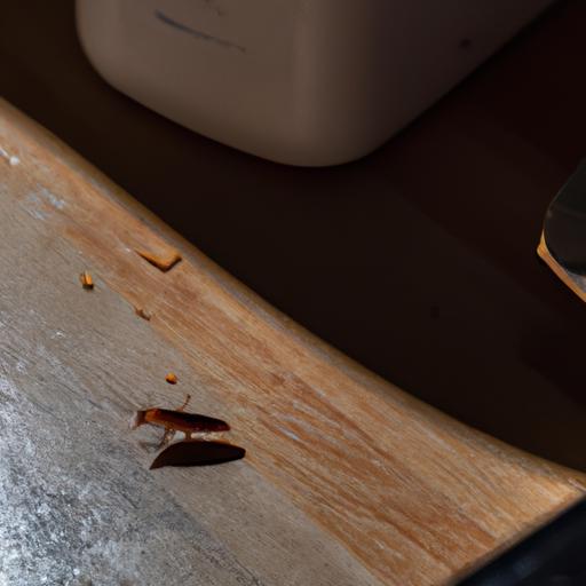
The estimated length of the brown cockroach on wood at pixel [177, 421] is 0.015 m.
